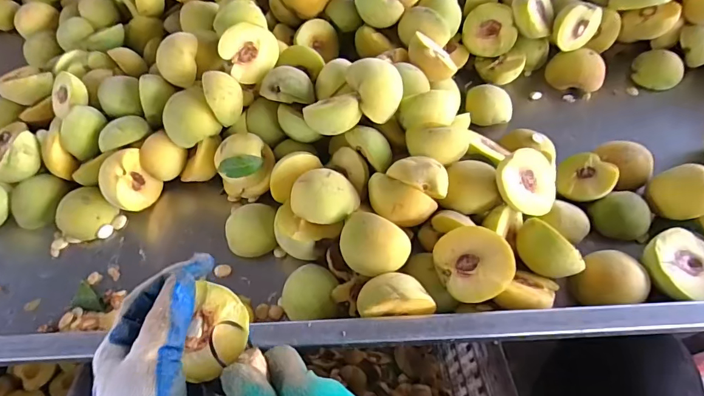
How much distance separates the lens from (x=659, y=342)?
1.276ft

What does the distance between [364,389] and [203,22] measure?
23.13 inches

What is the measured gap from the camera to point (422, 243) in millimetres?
435

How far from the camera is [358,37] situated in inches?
21.20

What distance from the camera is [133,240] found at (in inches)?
17.17

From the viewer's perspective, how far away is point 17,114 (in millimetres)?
503

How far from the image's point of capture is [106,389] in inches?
9.09

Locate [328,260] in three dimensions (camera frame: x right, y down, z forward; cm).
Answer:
(-2.4, 6.1, 41.5)

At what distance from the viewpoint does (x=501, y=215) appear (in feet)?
1.36

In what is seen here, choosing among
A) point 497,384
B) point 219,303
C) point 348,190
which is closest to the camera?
point 219,303

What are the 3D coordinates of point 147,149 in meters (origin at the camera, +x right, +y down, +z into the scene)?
(-0.218, -0.052, 0.437)

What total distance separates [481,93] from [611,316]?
11.05 inches

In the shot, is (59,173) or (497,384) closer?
(59,173)

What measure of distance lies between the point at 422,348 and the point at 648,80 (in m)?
0.52

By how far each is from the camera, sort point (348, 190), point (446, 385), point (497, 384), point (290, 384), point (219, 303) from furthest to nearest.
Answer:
point (446, 385)
point (497, 384)
point (348, 190)
point (219, 303)
point (290, 384)

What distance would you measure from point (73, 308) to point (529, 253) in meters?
0.44

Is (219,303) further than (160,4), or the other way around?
(160,4)

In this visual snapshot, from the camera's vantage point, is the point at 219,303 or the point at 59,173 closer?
the point at 219,303

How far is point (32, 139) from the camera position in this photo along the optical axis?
16.74 inches

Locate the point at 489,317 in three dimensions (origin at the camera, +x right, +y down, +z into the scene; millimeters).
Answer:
(114, 100, 364)

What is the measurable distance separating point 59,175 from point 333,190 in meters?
0.31

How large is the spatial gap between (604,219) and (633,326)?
127 millimetres

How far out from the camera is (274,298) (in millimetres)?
411
